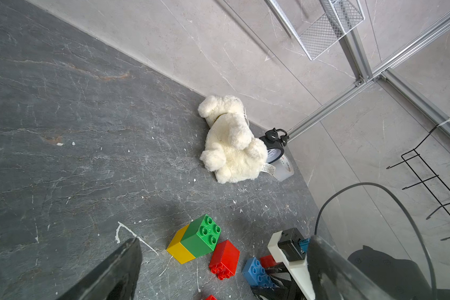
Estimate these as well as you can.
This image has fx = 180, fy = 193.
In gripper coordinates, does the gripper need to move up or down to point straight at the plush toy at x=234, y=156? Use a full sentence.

In the gripper's own frame, the vertical direction toward the plush toy at x=234, y=156 is down.

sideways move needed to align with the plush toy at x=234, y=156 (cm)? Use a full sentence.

To be in line with the plush toy at x=234, y=156, the fingertips should slide 2.3cm to the right.

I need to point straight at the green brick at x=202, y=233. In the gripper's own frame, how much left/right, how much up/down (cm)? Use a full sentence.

The alignment correction needed for the green brick at x=202, y=233 in the gripper frame is 2.7cm to the left and 10.2cm down.

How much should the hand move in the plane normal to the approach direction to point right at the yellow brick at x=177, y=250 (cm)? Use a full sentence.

The in-plane displacement from the gripper axis to the yellow brick at x=177, y=250 amounts to 6.6cm to the left and 14.6cm down.

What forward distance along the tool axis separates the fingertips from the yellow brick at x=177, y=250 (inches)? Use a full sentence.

Depth-wise, along the approach, the yellow brick at x=177, y=250 lies in front of the fingers by 4.0in.

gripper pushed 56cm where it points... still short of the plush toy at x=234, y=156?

nope

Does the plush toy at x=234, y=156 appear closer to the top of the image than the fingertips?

Yep.

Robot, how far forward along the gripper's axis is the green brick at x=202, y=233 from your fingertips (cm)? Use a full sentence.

The forward offset of the green brick at x=202, y=233 from the gripper's fingertips along the gripper's pointing direction is 9.2cm.

